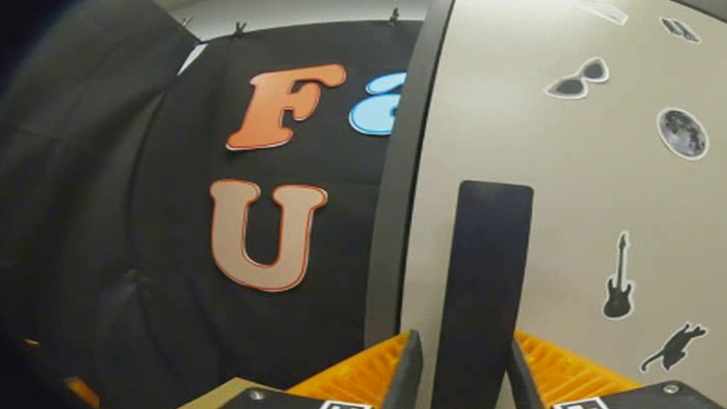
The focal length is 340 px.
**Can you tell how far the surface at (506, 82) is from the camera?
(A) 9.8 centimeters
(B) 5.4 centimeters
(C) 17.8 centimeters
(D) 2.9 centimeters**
C

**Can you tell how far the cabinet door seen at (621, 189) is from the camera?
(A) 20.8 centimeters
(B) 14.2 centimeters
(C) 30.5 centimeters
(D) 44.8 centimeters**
B

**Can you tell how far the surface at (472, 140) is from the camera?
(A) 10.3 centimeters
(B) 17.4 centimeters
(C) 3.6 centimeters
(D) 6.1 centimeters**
B

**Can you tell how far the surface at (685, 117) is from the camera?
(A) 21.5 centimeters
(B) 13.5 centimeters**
B

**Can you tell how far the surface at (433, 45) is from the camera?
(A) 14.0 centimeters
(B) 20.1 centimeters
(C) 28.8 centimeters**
B

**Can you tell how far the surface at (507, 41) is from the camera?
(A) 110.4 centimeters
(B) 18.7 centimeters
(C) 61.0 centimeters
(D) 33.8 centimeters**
B

